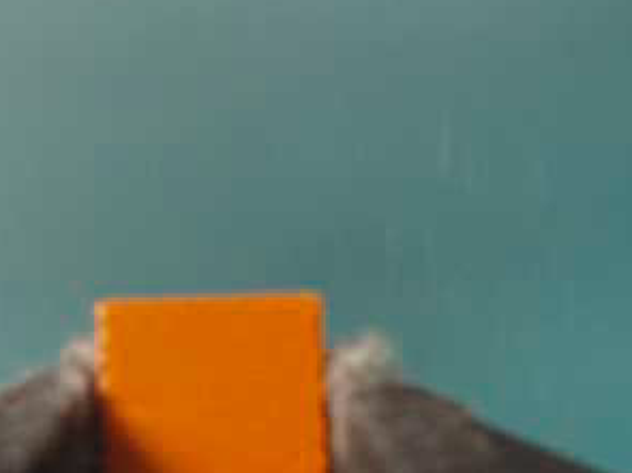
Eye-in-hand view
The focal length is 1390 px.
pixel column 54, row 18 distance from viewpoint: 352 millimeters
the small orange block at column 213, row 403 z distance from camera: 153 millimeters
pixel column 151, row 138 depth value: 343 millimeters
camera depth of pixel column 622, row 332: 340 millimeters
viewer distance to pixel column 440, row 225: 344 millimeters
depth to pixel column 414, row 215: 345 millimeters
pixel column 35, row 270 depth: 327 millimeters
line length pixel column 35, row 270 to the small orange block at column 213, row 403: 182 millimeters
